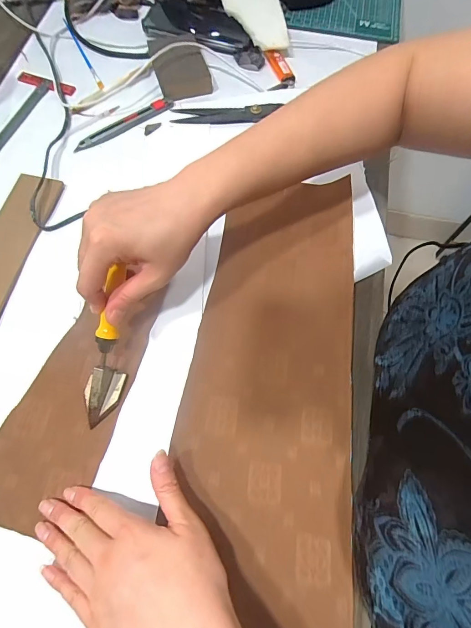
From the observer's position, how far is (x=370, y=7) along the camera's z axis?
2.032 ft

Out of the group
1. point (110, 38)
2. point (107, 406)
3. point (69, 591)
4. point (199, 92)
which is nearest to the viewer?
point (69, 591)

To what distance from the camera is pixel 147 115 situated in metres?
0.49

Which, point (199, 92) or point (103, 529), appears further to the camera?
point (199, 92)

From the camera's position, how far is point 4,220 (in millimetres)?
434

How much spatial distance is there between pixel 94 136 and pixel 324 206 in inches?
12.55

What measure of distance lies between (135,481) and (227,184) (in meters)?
0.27

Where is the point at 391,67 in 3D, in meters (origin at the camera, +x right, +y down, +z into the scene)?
(0.127, -0.201, 0.284)

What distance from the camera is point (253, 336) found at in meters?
0.37

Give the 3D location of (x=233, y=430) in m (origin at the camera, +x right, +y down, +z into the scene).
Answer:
(-0.002, 0.112, 0.334)

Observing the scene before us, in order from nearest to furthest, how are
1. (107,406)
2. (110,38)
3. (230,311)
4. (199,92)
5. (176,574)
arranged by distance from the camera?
(176,574), (107,406), (230,311), (199,92), (110,38)

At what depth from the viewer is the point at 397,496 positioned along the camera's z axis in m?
0.20

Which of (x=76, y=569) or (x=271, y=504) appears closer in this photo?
(x=76, y=569)

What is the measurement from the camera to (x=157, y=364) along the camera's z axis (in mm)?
360

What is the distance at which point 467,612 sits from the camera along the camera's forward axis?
15.0 cm

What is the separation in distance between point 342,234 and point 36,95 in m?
0.49

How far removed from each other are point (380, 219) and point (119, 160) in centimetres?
36.1

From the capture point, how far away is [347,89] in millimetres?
291

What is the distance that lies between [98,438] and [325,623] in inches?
9.79

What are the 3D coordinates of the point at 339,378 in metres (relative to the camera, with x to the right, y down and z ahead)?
(0.104, 0.065, 0.349)

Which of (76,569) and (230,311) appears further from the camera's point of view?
(230,311)

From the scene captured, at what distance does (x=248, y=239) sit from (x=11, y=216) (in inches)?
11.53

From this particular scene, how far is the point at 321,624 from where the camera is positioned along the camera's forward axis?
278 mm
